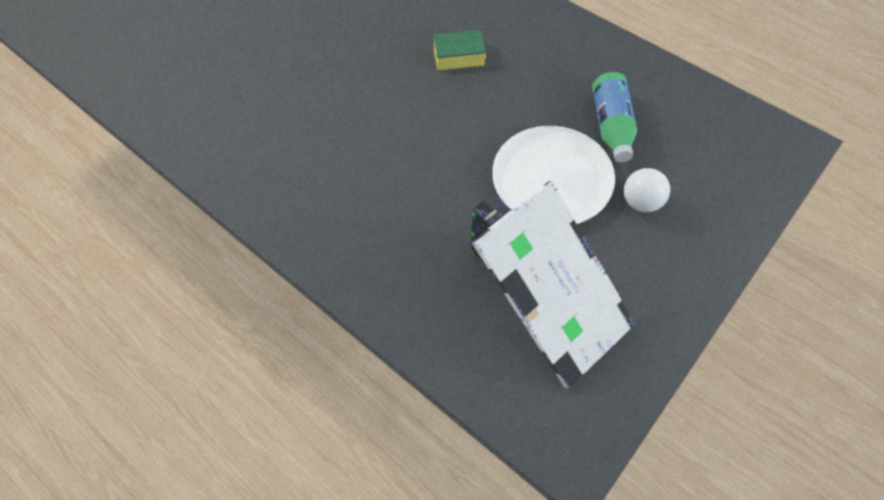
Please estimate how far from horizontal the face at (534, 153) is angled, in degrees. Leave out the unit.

0

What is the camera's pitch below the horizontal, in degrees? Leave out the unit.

61

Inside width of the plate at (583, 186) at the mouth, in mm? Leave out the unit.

199

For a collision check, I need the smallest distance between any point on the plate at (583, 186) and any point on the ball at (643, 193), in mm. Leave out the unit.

18

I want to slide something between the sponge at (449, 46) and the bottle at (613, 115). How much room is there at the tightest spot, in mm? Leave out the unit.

209

